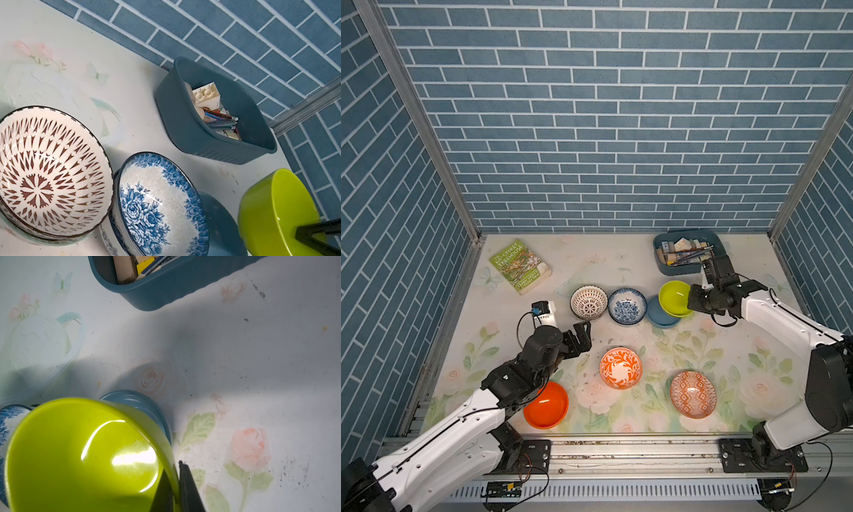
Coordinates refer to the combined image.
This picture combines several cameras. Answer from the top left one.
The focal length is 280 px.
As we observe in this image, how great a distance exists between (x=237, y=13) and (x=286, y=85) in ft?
0.89

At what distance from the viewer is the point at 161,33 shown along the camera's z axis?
24.34 inches

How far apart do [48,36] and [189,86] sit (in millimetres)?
280

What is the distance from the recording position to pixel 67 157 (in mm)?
261

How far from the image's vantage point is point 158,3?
0.57m

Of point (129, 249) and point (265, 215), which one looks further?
point (265, 215)

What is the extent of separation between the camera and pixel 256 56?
741 mm

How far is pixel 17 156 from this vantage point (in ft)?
0.75

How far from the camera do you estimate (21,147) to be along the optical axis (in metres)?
0.23

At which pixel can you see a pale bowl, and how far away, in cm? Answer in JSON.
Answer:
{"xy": [30, 238], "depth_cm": 17.7}

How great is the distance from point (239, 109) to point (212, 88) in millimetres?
111

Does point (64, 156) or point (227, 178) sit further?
point (227, 178)

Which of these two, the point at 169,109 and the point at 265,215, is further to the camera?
the point at 169,109

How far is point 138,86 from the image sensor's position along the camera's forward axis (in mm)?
531

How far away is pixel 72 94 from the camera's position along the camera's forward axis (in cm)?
38.7

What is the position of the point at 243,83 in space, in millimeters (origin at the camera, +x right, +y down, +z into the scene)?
(160, -91, 792)

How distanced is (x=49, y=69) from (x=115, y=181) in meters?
0.22

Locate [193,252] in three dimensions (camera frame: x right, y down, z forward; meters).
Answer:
(0.023, 0.119, 0.289)
